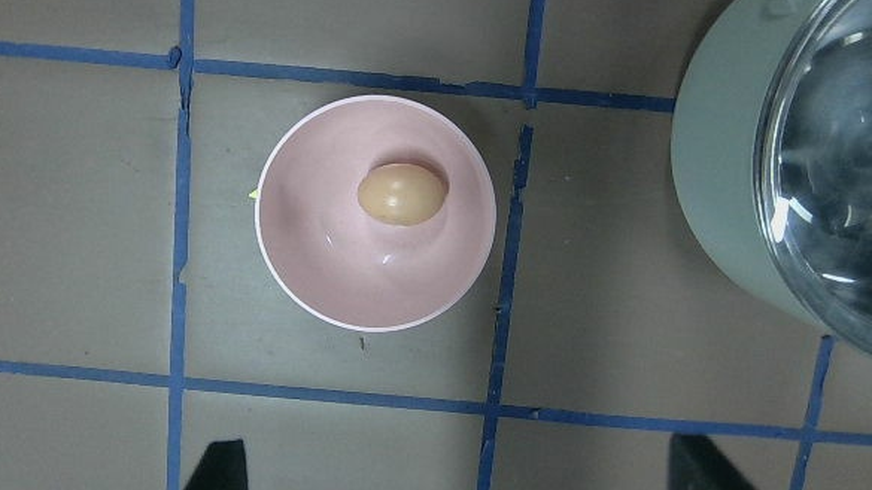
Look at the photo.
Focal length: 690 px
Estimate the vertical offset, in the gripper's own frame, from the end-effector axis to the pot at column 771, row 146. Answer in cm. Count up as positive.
+6.8

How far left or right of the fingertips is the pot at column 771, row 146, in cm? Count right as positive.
+17.9

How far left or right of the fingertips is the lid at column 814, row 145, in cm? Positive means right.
+25.3

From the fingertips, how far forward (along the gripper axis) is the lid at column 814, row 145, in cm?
28.7

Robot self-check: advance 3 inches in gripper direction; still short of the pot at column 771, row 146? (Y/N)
Y

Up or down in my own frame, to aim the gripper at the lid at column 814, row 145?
up

